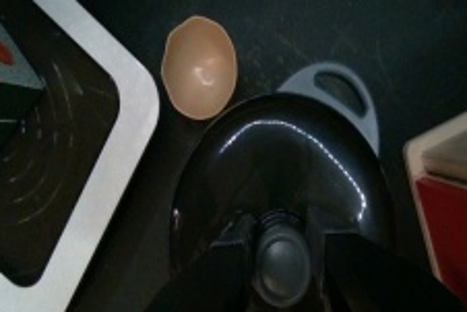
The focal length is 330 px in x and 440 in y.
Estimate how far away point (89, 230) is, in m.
0.20
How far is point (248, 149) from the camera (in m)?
0.15
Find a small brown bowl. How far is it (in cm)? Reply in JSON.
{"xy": [201, 63], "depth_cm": 19.8}
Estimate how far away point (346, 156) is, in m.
0.15
